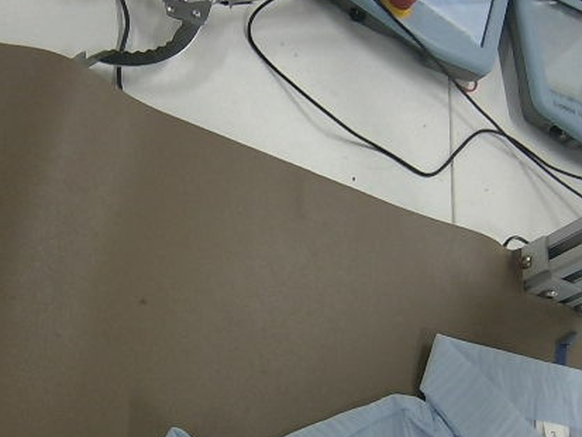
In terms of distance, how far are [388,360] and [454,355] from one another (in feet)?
0.14

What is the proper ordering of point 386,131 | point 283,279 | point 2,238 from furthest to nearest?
1. point 386,131
2. point 283,279
3. point 2,238

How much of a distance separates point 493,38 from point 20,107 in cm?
54.6

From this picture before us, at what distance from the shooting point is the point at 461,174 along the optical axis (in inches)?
25.68

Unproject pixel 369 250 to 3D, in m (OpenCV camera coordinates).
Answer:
(0.048, 0.019, 0.402)

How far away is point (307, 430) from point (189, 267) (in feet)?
0.34

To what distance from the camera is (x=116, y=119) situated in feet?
1.17

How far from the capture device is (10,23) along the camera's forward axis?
48.4cm

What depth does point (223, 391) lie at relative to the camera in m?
0.32

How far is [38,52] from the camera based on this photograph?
0.35 meters

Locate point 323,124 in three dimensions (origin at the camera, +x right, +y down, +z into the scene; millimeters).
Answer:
(28, -83, 593)

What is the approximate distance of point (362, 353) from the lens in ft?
1.20

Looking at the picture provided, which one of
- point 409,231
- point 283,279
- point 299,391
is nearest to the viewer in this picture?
point 299,391

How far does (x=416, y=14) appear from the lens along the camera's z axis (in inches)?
26.72

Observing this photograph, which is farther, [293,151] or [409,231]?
[293,151]

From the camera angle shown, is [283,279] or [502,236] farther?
[502,236]

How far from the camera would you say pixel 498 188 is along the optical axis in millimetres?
670

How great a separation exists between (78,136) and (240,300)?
12.2 centimetres

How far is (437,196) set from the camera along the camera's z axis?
621 millimetres

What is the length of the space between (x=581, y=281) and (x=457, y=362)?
111 mm

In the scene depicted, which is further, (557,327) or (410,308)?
(557,327)

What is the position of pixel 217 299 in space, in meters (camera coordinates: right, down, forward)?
(-0.038, 0.042, 0.337)

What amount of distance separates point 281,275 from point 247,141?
204 mm
